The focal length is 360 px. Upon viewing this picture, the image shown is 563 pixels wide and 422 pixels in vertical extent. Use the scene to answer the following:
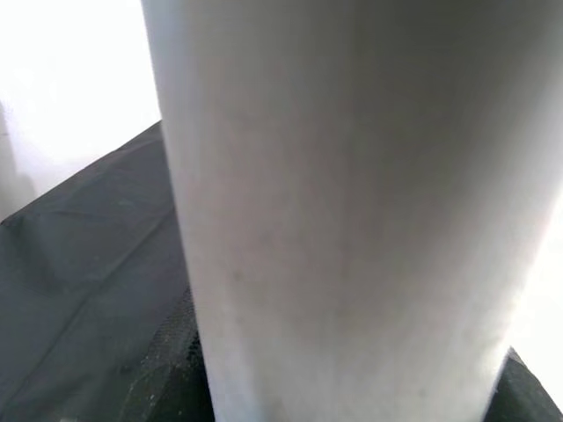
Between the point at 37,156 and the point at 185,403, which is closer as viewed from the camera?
the point at 185,403

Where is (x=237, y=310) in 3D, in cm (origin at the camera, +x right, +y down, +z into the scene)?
(-0.7, 1.8, 6.1)

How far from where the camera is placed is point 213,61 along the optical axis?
0.05m

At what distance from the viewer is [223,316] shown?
63 mm

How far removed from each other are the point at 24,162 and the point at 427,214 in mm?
1047

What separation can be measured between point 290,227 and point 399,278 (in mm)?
18

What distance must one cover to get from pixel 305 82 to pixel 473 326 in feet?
0.16

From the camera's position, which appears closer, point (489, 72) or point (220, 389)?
point (489, 72)

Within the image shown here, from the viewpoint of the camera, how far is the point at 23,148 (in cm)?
85.4

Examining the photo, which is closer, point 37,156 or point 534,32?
point 534,32

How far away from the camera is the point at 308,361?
61mm

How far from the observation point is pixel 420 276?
5.4 cm

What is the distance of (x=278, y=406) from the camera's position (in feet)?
0.21

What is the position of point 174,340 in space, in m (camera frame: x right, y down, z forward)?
(-0.020, 0.026, 0.068)

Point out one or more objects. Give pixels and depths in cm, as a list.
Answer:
- leg (353,202): 4.9 cm

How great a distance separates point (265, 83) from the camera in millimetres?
47

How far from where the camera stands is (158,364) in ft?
0.21
